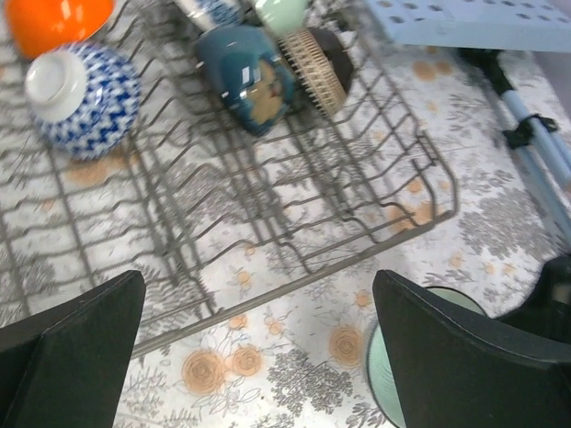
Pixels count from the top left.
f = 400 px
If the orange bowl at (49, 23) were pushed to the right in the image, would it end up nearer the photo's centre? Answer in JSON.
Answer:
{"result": "yes"}
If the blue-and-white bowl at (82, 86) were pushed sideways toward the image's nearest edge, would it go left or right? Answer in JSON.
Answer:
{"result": "left"}
